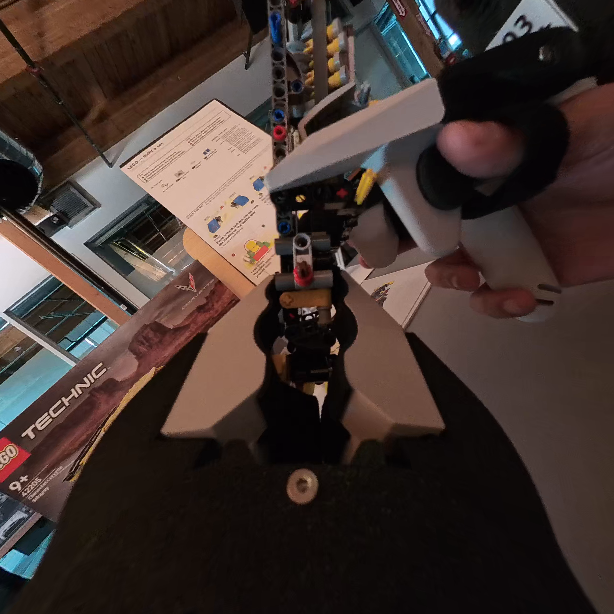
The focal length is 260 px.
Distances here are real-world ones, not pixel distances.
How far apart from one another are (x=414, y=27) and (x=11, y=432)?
483.0 cm

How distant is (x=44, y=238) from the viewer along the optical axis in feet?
4.135

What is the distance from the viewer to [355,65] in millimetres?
4145

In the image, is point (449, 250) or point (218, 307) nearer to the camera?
point (449, 250)

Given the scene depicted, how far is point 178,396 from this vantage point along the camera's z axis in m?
0.071

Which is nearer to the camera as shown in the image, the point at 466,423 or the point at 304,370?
the point at 466,423

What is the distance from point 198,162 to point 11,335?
171.87 inches

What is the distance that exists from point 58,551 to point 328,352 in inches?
3.81

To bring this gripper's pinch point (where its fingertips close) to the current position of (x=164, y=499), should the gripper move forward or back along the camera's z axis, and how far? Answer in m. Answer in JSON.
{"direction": "back", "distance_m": 0.105}

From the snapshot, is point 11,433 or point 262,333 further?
point 11,433

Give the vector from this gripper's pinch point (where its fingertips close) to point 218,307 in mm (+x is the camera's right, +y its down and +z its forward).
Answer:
(-153, 16, 291)

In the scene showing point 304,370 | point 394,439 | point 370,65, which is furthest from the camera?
point 370,65

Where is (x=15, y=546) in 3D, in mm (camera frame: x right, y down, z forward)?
(-1545, 1270, 1367)

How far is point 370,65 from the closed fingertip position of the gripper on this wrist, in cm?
596.8

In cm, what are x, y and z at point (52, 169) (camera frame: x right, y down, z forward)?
(-296.0, -160.0, 300.2)

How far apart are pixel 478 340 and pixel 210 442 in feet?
0.852

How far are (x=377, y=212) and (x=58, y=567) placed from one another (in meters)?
0.186

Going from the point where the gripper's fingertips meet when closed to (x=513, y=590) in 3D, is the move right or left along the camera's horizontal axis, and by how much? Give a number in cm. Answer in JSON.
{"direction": "right", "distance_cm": 3.1}

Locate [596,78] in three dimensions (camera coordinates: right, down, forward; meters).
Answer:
(0.119, -0.094, 0.106)

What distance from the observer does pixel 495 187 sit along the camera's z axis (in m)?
0.101

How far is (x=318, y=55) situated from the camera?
116 millimetres

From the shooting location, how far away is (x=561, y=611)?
39mm

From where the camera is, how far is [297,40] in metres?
0.120

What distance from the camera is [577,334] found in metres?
0.188

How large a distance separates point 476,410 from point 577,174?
0.109 meters

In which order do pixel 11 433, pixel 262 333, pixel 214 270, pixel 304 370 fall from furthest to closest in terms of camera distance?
pixel 214 270
pixel 11 433
pixel 304 370
pixel 262 333

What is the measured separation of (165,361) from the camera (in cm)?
40.3
